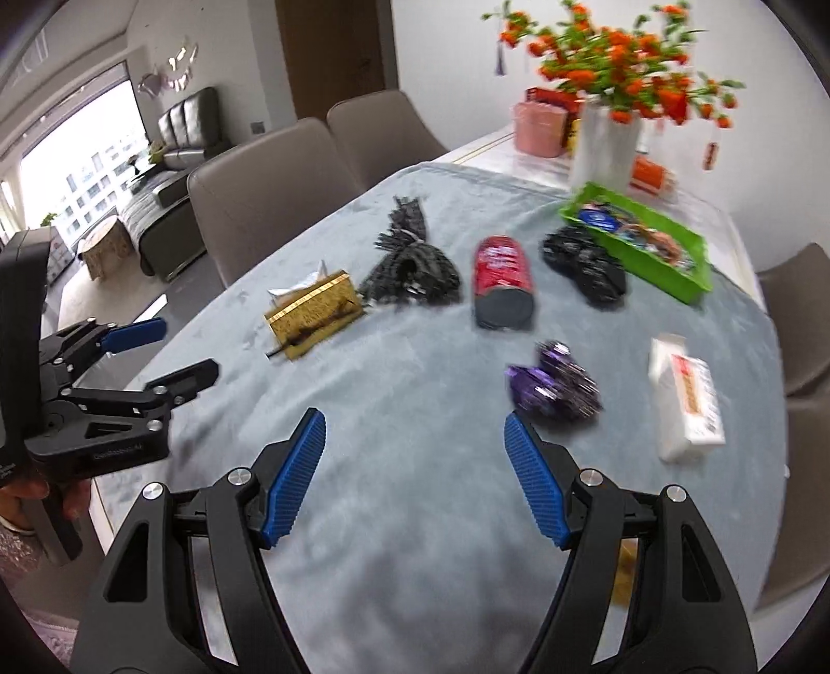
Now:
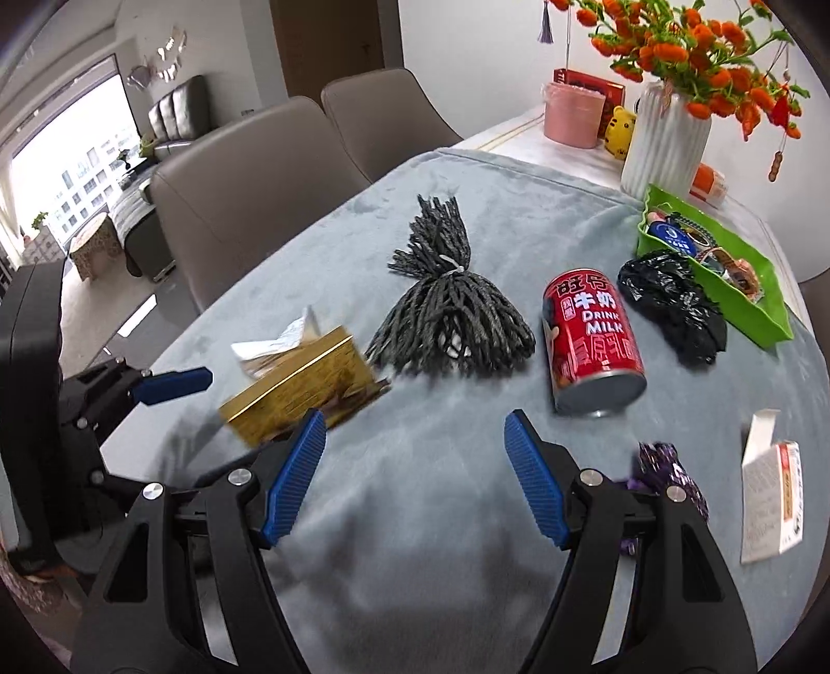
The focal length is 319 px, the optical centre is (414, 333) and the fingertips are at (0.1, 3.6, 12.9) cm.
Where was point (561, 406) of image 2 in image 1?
[481, 320]
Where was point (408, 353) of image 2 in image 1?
[383, 292]
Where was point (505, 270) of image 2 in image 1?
[456, 245]
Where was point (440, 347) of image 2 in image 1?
[404, 288]
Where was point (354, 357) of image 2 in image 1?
[350, 289]
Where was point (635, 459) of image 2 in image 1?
[535, 353]
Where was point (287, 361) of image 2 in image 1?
[308, 291]
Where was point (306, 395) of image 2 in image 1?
[319, 308]
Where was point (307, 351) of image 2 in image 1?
[321, 285]
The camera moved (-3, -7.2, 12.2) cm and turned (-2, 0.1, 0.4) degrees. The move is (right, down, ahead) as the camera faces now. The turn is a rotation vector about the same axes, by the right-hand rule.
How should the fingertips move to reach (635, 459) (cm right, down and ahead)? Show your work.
Same point in image 1: (535, 353)
Lens distortion: too large to triangulate
Depth by eye ≈ 16.6 cm
Right of the camera ≈ 15.1 cm
Down from the camera ≈ 8.6 cm
From the fingertips = (right, down, depth) - fingertips = (15.1, 8.6, 16.6) - (0.1, 3.6, 12.9) = (15.0, 5.0, 3.7) cm
If I closed now, would that point be between the fingertips? no
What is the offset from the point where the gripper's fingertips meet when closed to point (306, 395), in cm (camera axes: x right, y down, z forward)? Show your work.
Same point in image 1: (319, 308)
Lens distortion: small
With the camera's turn undone = (319, 308) rotated by (2, -0.1, -0.4) degrees = (318, 297)
Disparity in y = 297 - 395 = -98 px
Pixels from centre = 297 - 333 = -36 px
Depth = (focal length * move down - pixels from centre * move ahead) / disparity = (319 * (-7.2) - (-36) * 12.2) / (-98) = (-2296.8 - (-439.2)) / (-98) = -1857.6 / (-98) = 19.0 cm
Right of the camera ≈ -6.8 cm
Down from the camera ≈ 3.9 cm
From the fingertips = (right, down, depth) - fingertips = (-6.8, 3.9, 19.0) - (0.1, 3.6, 12.9) = (-6.9, 0.3, 6.1) cm
If I closed now, would that point be between the fingertips? no
